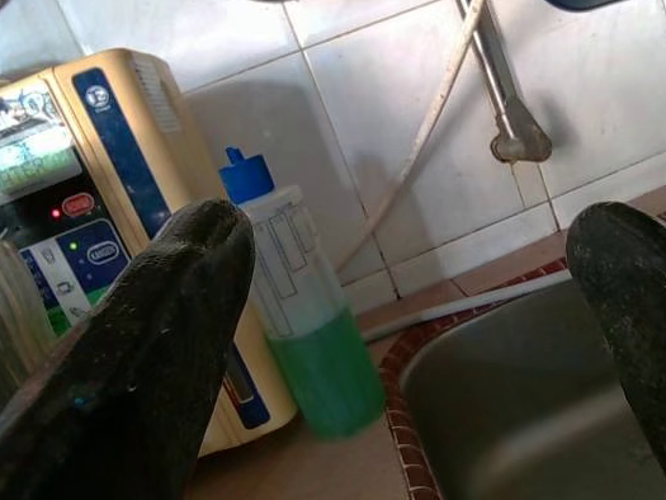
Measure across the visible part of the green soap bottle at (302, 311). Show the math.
Actual size ≈ 21.4 cm
Edges: (233, 148), (354, 432)
Size in the image = √((354 - 233)² + (432 - 148)²) = 309 px
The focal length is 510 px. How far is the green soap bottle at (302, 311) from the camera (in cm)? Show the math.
Distance from the camera = focal length × actual size / size in the image = 510 × 21.4 / 309 = 35.3 cm
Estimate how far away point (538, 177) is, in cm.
56.3
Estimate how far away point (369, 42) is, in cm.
51.6
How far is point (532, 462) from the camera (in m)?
0.470
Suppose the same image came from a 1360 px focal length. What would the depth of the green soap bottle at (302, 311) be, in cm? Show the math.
Distance from the camera = focal length × actual size / size in the image = 1360 × 21.4 / 309 = 94.2 cm
